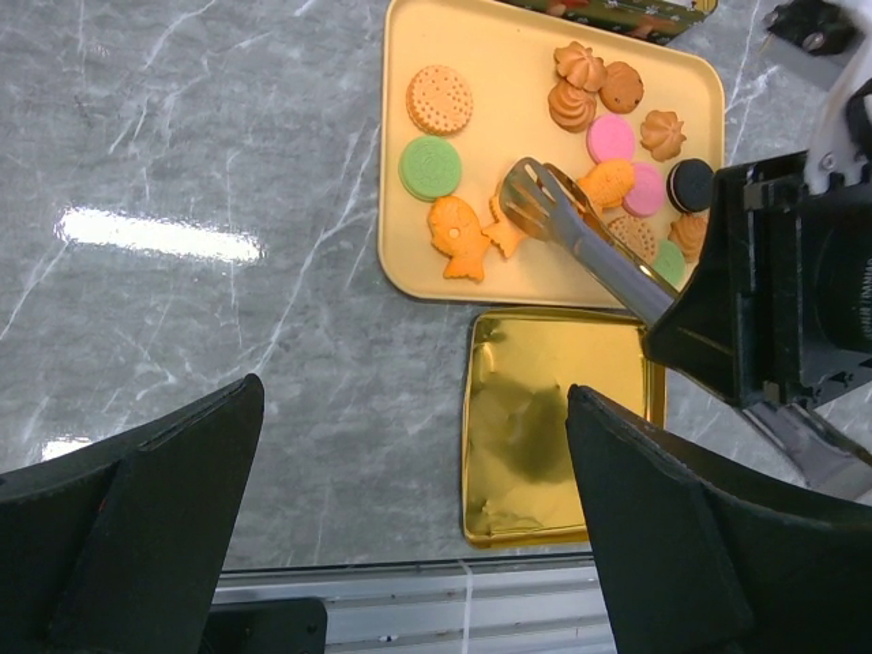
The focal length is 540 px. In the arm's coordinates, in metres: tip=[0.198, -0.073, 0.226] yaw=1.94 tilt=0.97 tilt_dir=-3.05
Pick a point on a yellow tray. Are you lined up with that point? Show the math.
Yellow tray: at (527, 353)
Going straight down, the gripper lands at: (306, 367)
Error right in the image ≈ 0.165 m
Error up in the image ≈ 0.010 m
Image right, in the arm's axes = (cos(yaw), sin(yaw)) = (cos(1.94), sin(1.94)) = (-0.361, 0.933)
Image up, in the arm's axes = (-sin(yaw), cos(yaw)) = (-0.933, -0.361)
Move = error right × image right + error up × image up = 0.165 × (-0.361, 0.933) + 0.010 × (-0.933, -0.361) = (-0.069, 0.150) m
Target = tip + move = (0.198, -0.073) + (-0.069, 0.150) = (0.129, 0.077) m
Distance to move = √((-0.069)² + 0.150²) = 0.165 m
Lined up (within 0.02 m)? 0.165 ≥ 0.02, so no
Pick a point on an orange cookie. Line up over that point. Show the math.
Orange cookie: at (438, 94)
Going straight down, the gripper lands at: (306, 367)
Error right in the image ≈ 0.083 m
Error up in the image ≈ 0.191 m
Image right, in the arm's axes = (cos(yaw), sin(yaw)) = (cos(1.94), sin(1.94)) = (-0.361, 0.933)
Image up, in the arm's axes = (-sin(yaw), cos(yaw)) = (-0.933, -0.361)
Move = error right × image right + error up × image up = 0.083 × (-0.361, 0.933) + 0.191 × (-0.933, -0.361) = (-0.208, 0.008) m
Target = tip + move = (0.198, -0.073) + (-0.208, 0.008) = (-0.010, -0.065) m
Distance to move = √((-0.208)² + 0.008²) = 0.208 m
Already lined up (within 0.02 m)? 0.208 ≥ 0.02, so no
